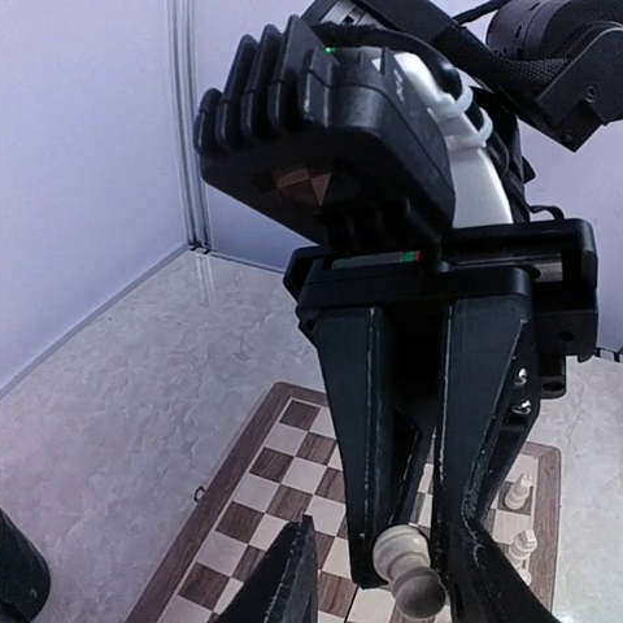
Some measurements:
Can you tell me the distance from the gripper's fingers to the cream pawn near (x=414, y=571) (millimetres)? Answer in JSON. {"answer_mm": 12}
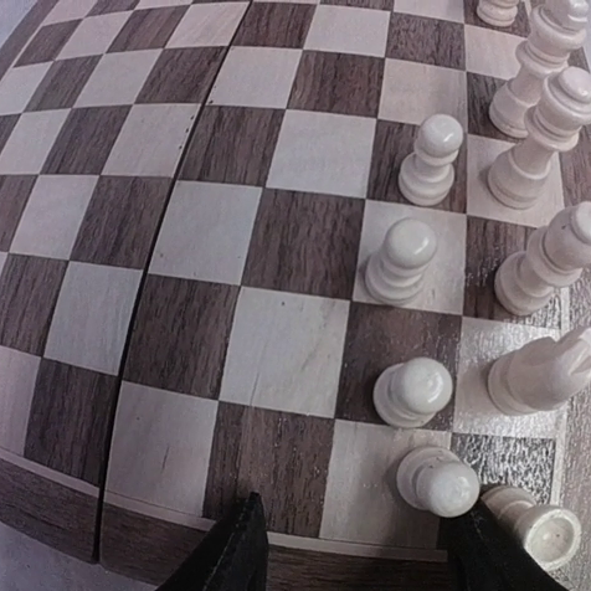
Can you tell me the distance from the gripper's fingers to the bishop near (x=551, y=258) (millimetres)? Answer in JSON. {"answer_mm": 73}
